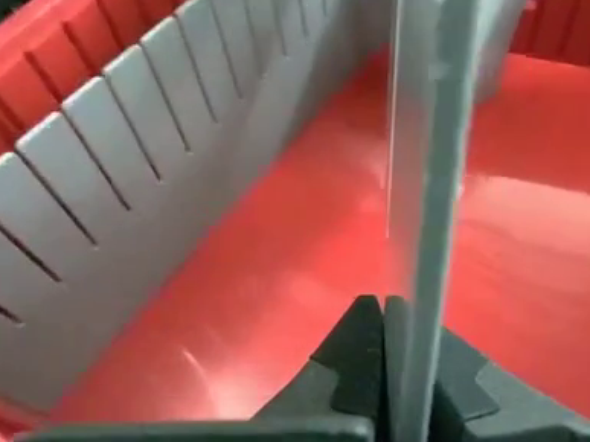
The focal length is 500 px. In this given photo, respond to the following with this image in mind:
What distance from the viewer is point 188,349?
0.880 ft

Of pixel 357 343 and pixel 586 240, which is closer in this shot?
pixel 357 343

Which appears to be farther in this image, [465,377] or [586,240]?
[586,240]

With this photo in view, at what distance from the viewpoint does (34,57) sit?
21.4 cm

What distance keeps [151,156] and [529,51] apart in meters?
0.293

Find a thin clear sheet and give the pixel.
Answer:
[426, 172]

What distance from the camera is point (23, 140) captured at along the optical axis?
0.204 meters

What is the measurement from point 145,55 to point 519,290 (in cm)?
22.3

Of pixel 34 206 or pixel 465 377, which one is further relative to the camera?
pixel 34 206

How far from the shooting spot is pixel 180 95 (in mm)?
257

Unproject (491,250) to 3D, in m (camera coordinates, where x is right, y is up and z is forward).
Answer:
(0.114, -0.017, 0.275)

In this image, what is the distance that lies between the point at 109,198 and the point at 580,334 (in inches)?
9.59

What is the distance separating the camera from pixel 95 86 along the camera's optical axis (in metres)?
0.218

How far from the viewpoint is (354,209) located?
30.7 centimetres

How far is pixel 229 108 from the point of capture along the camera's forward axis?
11.34 inches

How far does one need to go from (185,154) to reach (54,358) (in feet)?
0.396

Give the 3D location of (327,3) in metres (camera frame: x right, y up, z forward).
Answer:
(0.022, 0.142, 0.325)

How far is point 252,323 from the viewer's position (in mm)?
271
